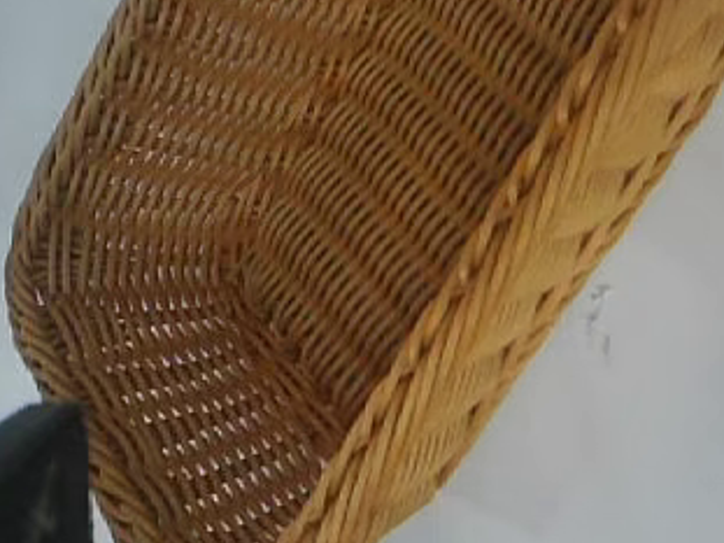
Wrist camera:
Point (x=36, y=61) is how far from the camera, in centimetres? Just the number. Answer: 61.4
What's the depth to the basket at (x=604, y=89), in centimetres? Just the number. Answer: 26.3
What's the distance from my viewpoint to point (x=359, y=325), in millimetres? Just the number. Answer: 431
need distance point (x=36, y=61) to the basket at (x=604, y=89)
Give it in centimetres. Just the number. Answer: 41.8
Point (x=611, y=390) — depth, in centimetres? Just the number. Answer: 35.9
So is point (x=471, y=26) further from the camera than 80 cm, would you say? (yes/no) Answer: No.
